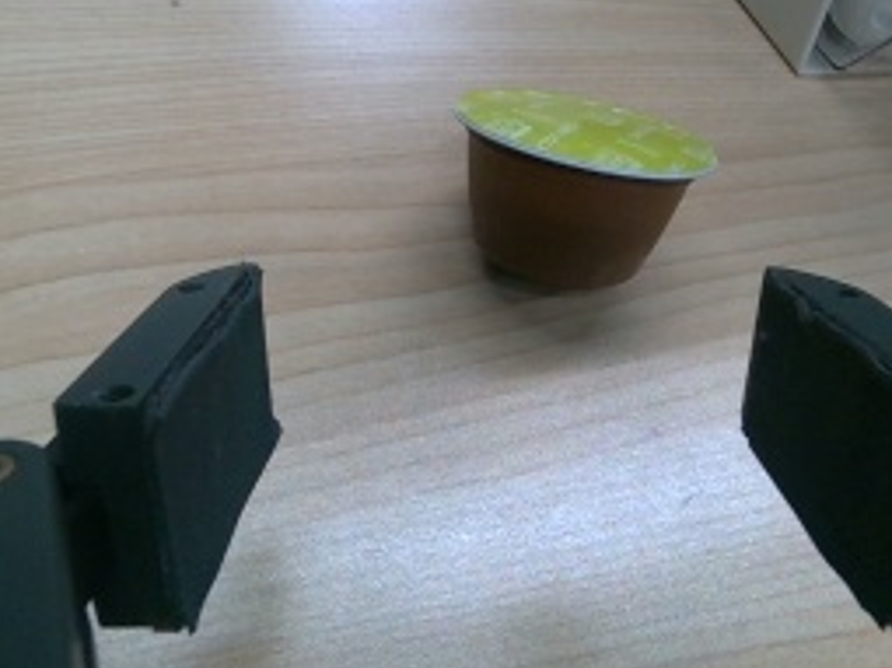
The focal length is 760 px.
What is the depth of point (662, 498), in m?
0.145
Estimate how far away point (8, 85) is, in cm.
18.1
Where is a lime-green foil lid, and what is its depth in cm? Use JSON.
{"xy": [589, 134], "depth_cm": 14.5}
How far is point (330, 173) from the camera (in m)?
0.181
